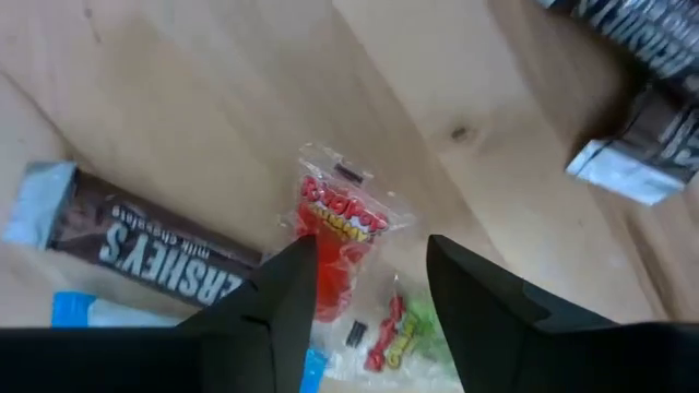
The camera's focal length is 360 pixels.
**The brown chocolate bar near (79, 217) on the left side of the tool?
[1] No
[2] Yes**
[2]

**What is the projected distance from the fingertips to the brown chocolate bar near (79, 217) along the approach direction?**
0.6 cm

